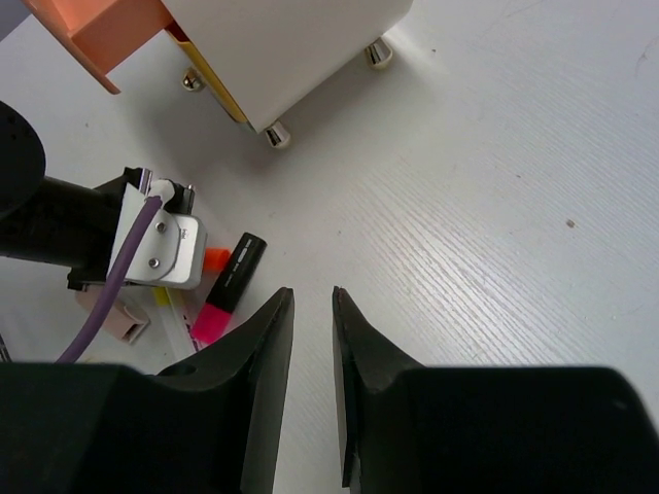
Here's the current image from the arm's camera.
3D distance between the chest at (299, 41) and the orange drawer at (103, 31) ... 12 cm
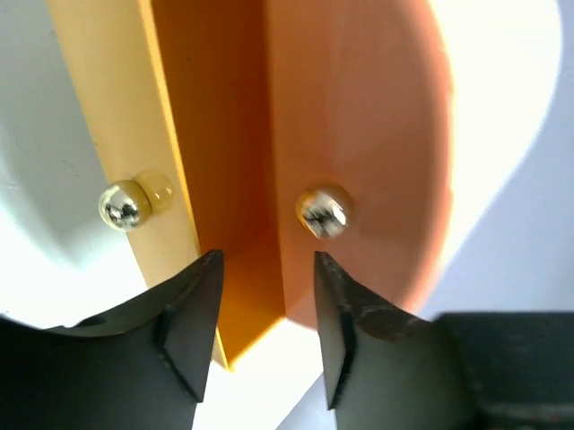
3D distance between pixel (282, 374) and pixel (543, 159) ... 55 cm
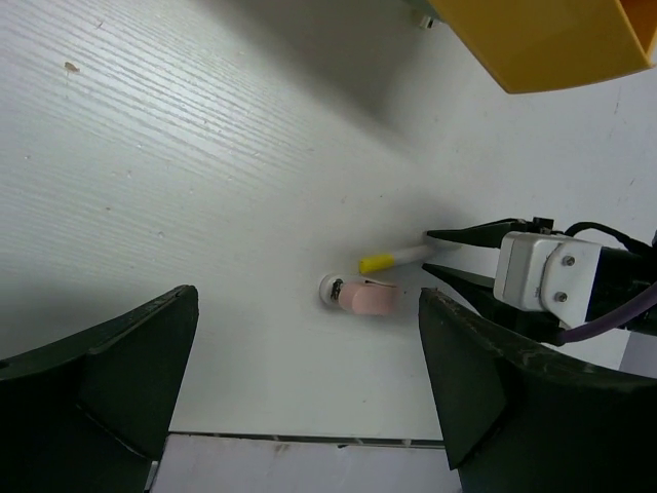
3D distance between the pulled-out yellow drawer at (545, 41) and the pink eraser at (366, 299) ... 20 cm
